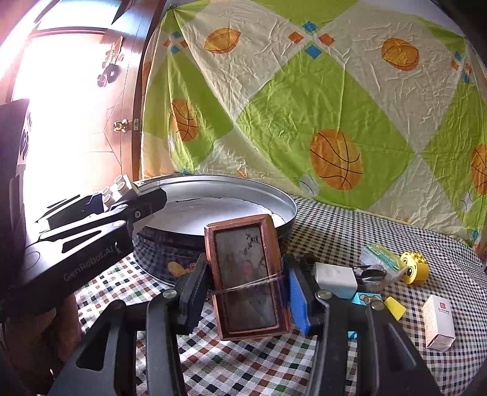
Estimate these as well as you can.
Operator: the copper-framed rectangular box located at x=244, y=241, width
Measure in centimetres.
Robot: About 3.8 cm across.
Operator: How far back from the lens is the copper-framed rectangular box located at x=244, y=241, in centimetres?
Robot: Roughly 10.7 cm from the viewpoint.
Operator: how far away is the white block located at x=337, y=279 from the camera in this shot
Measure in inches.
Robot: Its depth is about 6.5 in.
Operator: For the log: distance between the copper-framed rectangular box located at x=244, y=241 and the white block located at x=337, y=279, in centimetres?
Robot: About 12.3 cm, straight-line.
